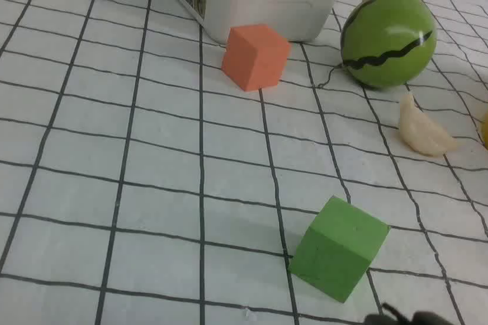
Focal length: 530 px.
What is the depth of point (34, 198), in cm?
28.9
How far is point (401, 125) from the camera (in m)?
0.408
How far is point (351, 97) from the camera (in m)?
0.447
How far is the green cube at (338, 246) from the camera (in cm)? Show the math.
Real span ≈ 4.7 cm
Edge pixels: (314, 286), (361, 210)
Span in the image = √((361 − 314)² + (286 − 210)²) = 89 px
Distance from the camera = focal length × real span ÷ span in the image = 530 × 4.7 ÷ 89 = 28.0 cm
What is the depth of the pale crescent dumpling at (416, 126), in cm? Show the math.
Real span ≈ 4.7 cm
Edge pixels: (400, 109), (442, 154)
Span in the image = √((442 − 400)² + (154 − 109)²) = 62 px
Distance from the camera = focal length × real span ÷ span in the image = 530 × 4.7 ÷ 62 = 40.2 cm
